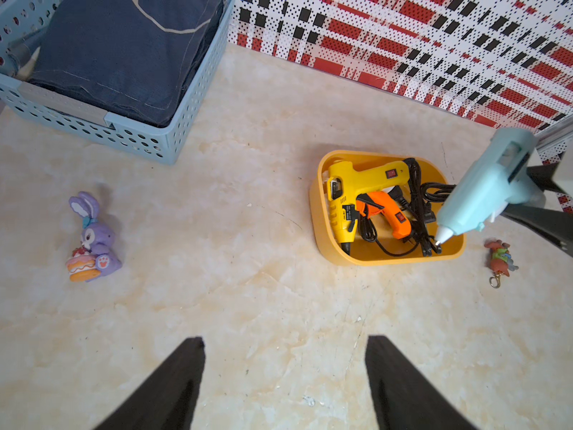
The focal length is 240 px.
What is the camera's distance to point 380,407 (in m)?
0.085

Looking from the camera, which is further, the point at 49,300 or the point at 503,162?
the point at 49,300

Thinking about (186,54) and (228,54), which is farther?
(228,54)

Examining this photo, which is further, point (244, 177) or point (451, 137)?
point (451, 137)

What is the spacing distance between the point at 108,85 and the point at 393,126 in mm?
503

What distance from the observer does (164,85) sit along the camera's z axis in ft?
0.978

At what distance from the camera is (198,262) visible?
1.009ft

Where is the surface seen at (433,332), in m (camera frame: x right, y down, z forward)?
(0.229, 0.171, 0.380)

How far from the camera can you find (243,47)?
46.5 cm

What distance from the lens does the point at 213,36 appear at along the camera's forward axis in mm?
339

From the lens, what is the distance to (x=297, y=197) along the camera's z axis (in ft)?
1.267

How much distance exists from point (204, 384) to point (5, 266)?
0.780 ft

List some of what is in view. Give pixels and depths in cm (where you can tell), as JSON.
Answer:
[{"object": "small keychain toy", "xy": [499, 256], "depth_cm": 45.9}, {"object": "smaller orange glue gun", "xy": [387, 212], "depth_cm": 37.3}, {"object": "yellow storage box", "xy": [315, 216], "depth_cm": 35.5}, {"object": "blue-grey basket", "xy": [86, 123]}, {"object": "bench", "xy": [234, 305], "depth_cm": 30.4}, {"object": "yellow glue gun", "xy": [365, 175], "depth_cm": 33.4}]

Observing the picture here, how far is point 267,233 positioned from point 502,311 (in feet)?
1.454

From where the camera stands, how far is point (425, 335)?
373mm

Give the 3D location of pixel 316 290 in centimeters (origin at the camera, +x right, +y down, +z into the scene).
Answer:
(4.3, 9.9, 34.4)

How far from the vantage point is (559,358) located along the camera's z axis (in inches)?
17.27
